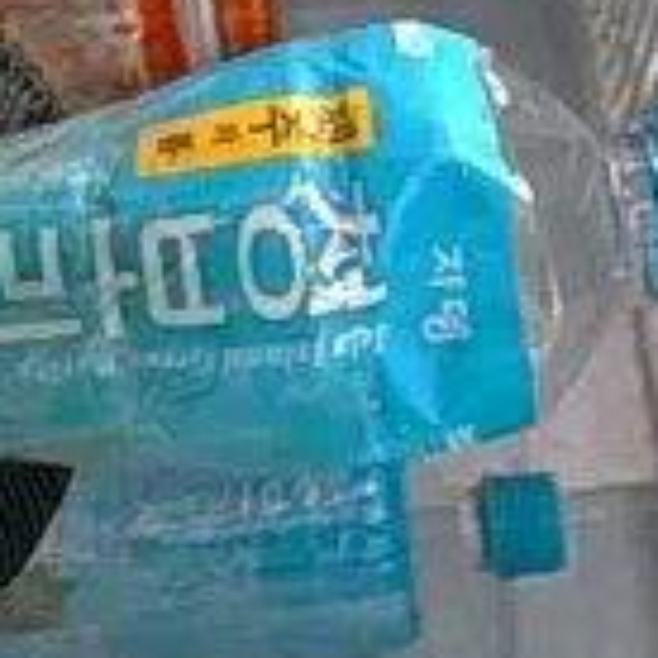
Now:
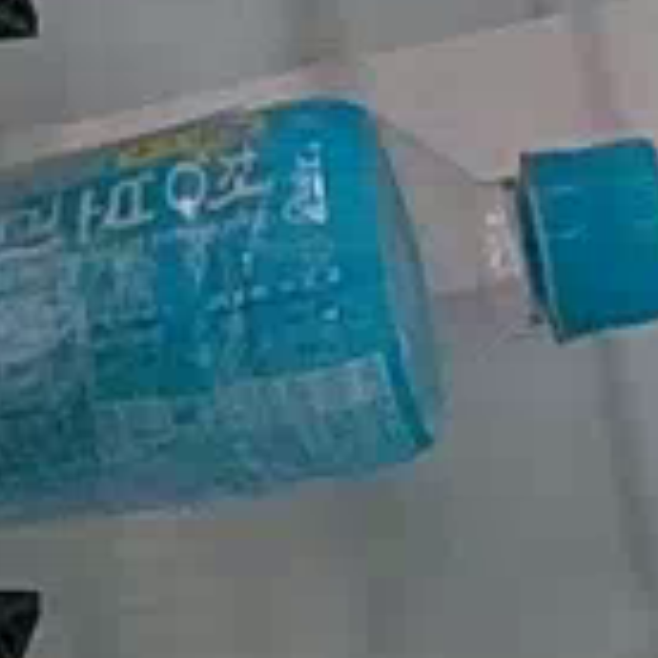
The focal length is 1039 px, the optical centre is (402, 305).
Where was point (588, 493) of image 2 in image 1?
[480, 657]
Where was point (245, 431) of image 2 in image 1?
[320, 627]
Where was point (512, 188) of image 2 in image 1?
[477, 499]
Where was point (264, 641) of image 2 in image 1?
out of view
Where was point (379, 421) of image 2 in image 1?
[395, 625]
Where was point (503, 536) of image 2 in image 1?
out of view
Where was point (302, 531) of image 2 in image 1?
out of view
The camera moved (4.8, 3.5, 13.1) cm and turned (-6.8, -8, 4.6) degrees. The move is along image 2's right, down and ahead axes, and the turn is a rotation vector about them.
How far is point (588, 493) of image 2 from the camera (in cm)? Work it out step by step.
In image 1: (480, 657)
Lens distortion: small
With the camera's turn undone = (480, 657) rotated by (6.8, 8, -4.6) degrees = (647, 517)
Parallax in x = 647 - 588 = 59 px
Pixels from centre = 647 - 402 = 245 px
Depth = (focal length * move right - pixels from centre * move ahead) / parallax = (1039 * 4.8 - 245 * 13.1) / 59 = (4987.2 - 3209.5) / 59 = 1777.7 / 59 = 30.1 cm
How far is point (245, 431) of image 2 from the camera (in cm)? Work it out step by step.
In image 1: (320, 627)
Lens distortion: small
With the camera's turn undone = (320, 627) rotated by (6.8, 8, -4.6) degrees = (486, 496)
Parallax in x = 486 - 245 = 241 px
Pixels from centre = 486 - 402 = 84 px
Depth = (focal length * move right - pixels from centre * move ahead) / parallax = (1039 * 4.8 - 84 * 13.1) / 241 = (4987.2 - 1100.4) / 241 = 3886.8 / 241 = 16.1 cm
